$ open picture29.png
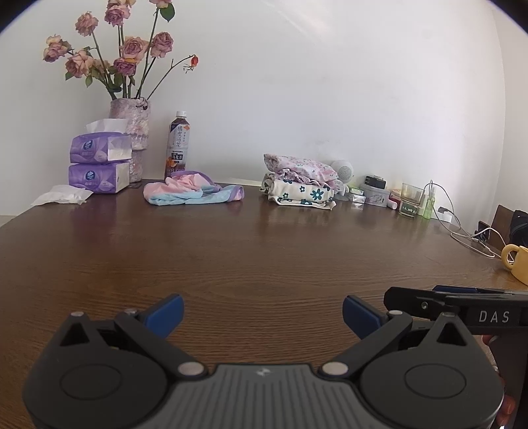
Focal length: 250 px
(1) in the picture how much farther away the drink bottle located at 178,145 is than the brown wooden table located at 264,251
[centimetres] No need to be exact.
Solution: About 30 centimeters.
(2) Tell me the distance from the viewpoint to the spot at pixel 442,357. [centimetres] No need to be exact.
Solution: About 5 centimeters.
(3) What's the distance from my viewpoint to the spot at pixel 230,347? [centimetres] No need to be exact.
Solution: About 16 centimeters.
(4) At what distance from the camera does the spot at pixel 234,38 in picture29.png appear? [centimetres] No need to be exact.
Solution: About 58 centimeters.
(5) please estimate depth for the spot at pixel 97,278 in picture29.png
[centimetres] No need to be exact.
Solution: About 21 centimeters.
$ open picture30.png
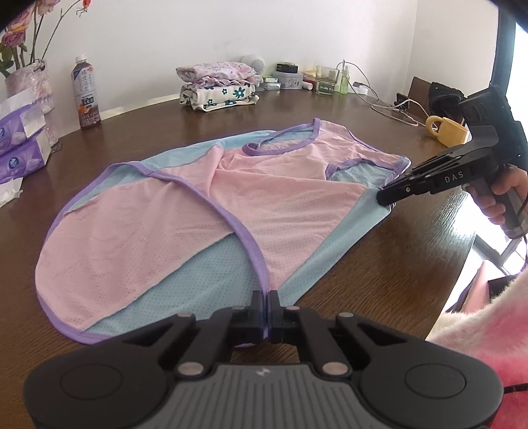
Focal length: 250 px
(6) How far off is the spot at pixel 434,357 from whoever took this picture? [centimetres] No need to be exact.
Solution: About 5 centimeters.
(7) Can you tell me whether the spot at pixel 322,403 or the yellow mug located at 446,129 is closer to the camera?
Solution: The spot at pixel 322,403.
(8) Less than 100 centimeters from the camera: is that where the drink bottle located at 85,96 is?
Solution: Yep.
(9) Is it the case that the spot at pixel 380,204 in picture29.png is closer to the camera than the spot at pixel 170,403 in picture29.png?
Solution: Nope.
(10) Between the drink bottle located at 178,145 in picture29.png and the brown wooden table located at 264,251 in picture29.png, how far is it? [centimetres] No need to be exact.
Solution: About 48 centimeters.
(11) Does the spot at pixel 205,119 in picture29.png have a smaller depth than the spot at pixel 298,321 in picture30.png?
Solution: Nope.
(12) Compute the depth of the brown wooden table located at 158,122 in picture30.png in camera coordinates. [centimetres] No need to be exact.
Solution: About 46 centimeters.
